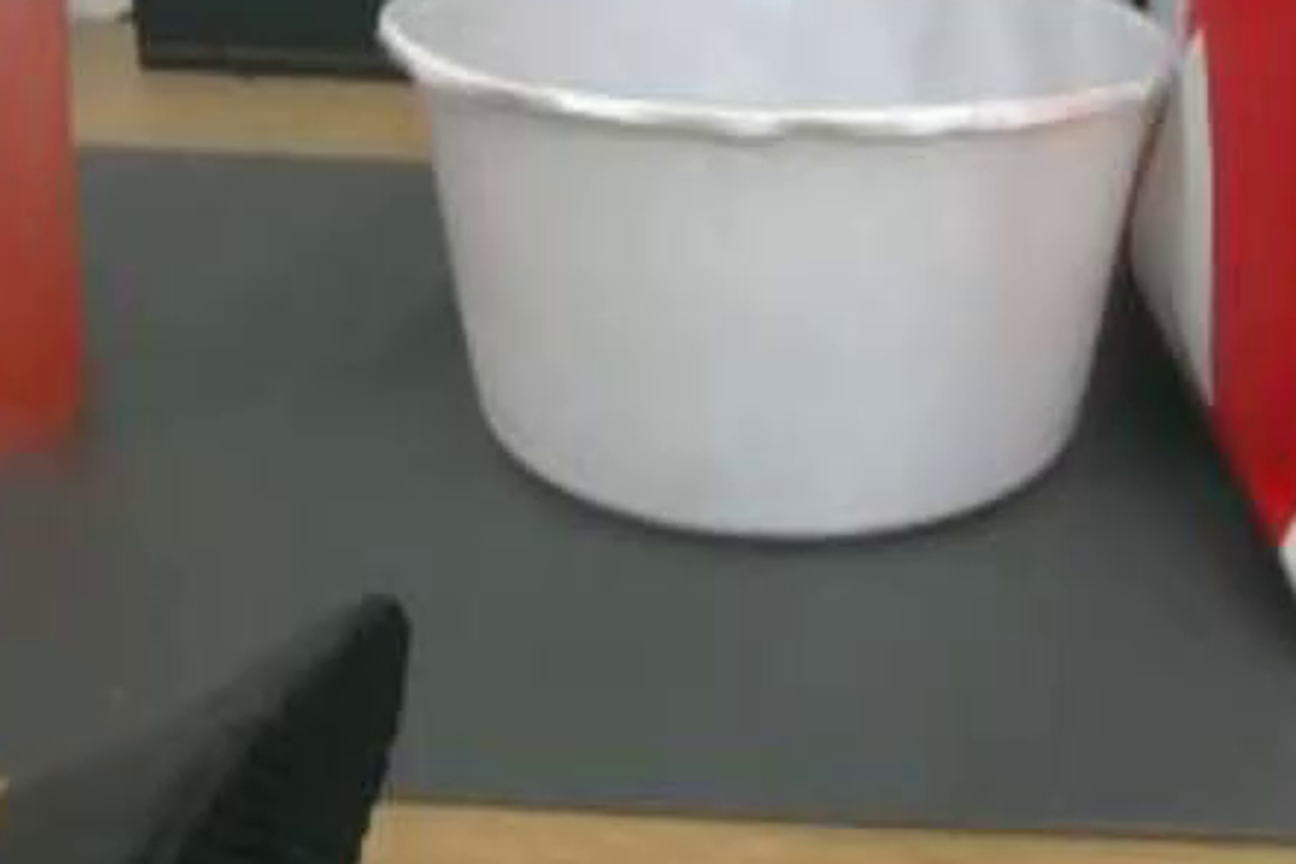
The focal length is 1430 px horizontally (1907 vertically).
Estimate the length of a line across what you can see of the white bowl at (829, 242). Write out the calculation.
Real size ~ 18.0 cm
Opposite edges: (445, 227), (1114, 254)
Size in pixels = sqrt((1114 - 445)**2 + (254 - 227)**2) = 670 px
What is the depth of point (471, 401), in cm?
44.0
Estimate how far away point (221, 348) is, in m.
0.458
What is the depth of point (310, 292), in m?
0.508
